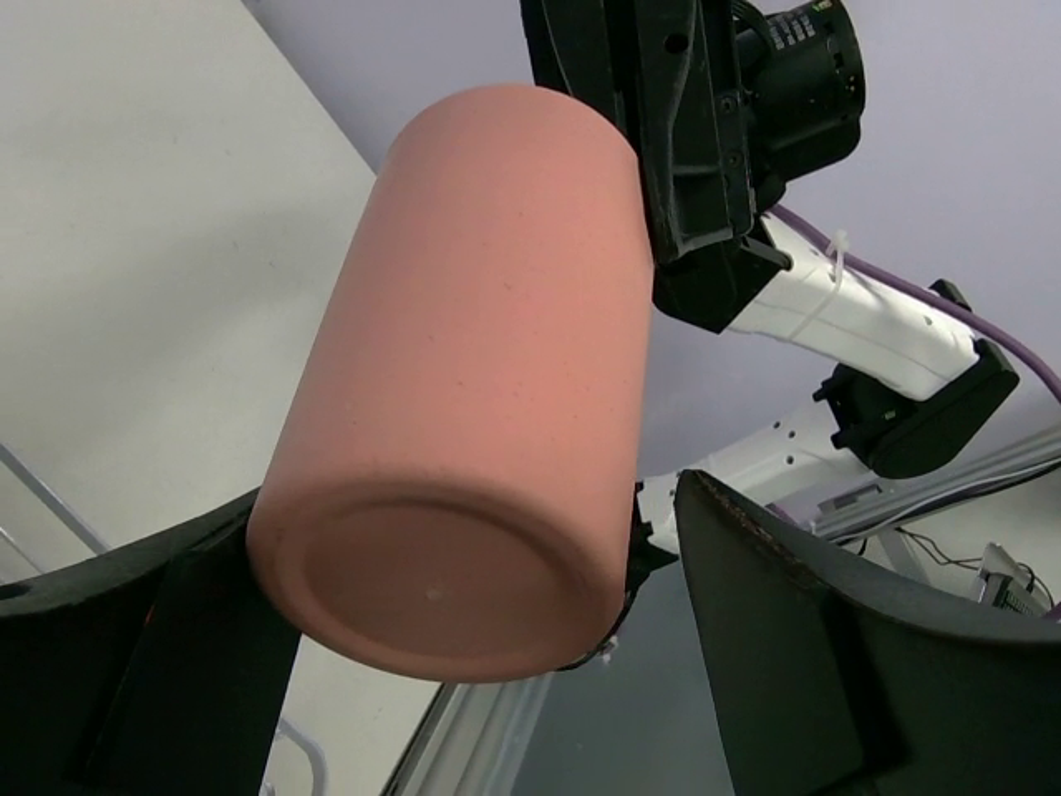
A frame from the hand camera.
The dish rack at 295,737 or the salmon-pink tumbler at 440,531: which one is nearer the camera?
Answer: Of the dish rack at 295,737 and the salmon-pink tumbler at 440,531, nearest the camera position is the salmon-pink tumbler.
